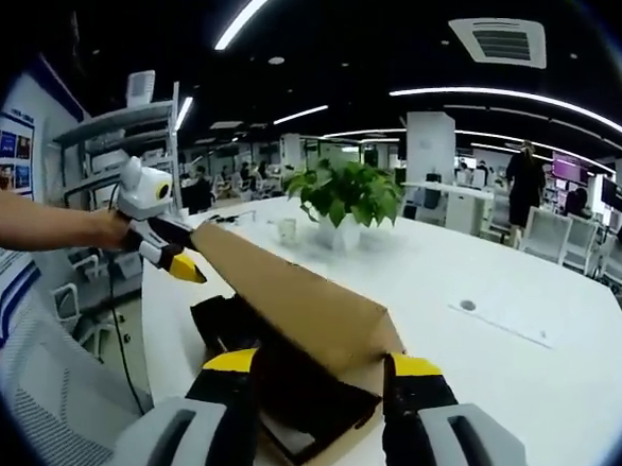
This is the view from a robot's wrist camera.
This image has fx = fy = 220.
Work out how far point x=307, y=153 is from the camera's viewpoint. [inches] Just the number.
234.1
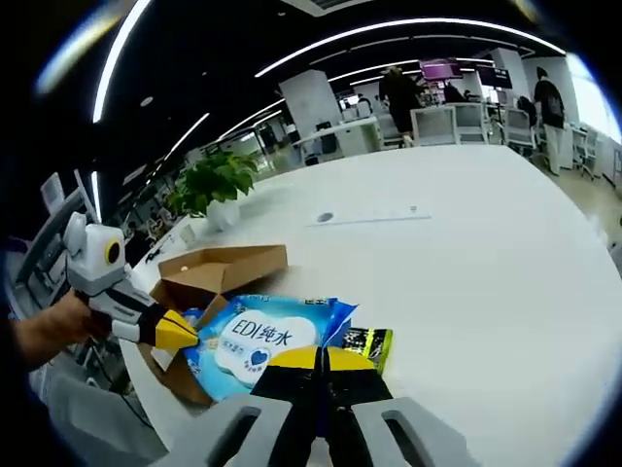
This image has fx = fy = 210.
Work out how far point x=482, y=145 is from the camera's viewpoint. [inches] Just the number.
23.5
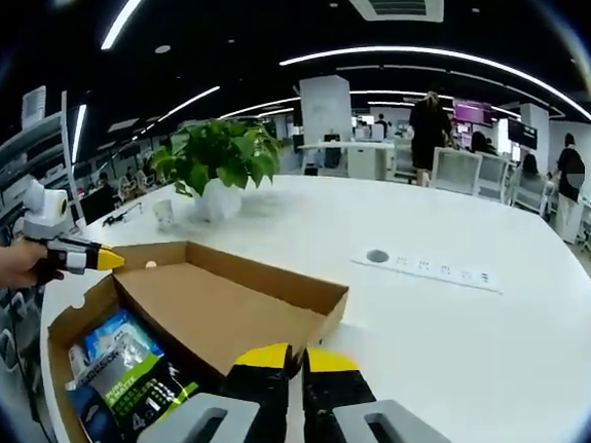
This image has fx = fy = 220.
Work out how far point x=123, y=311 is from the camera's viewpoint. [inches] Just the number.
9.0
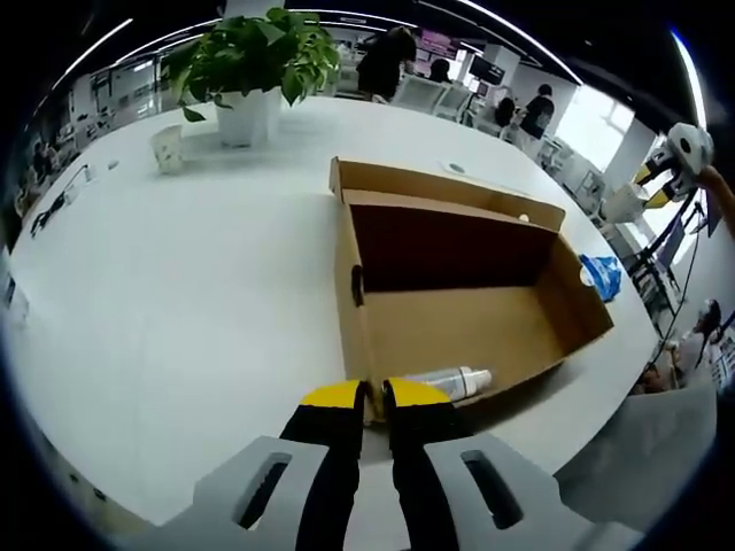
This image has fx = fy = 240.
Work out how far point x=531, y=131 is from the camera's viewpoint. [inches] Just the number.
99.3
